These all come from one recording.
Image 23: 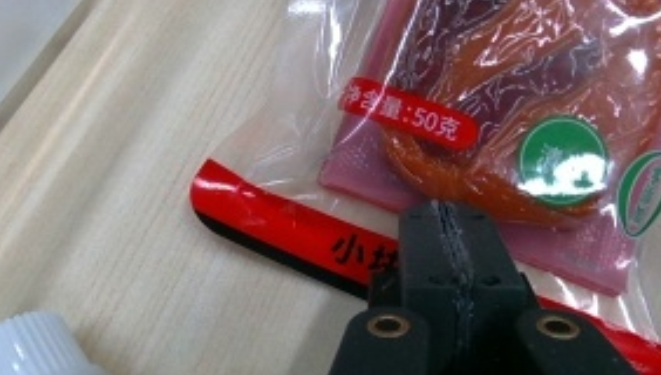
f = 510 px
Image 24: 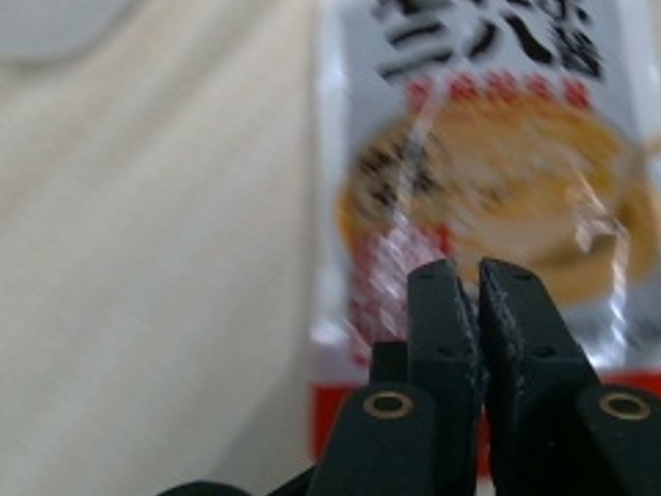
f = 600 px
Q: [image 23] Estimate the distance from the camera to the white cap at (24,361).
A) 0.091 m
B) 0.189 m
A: A
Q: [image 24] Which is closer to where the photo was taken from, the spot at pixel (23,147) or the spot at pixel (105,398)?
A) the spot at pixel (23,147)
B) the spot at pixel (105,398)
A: B
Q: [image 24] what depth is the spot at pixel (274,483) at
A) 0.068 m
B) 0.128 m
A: B
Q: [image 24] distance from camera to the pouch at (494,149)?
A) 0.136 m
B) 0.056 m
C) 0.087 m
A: A
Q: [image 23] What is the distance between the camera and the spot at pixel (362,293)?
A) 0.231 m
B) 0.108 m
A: B
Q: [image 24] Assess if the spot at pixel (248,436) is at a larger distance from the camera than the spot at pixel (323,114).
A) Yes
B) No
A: B
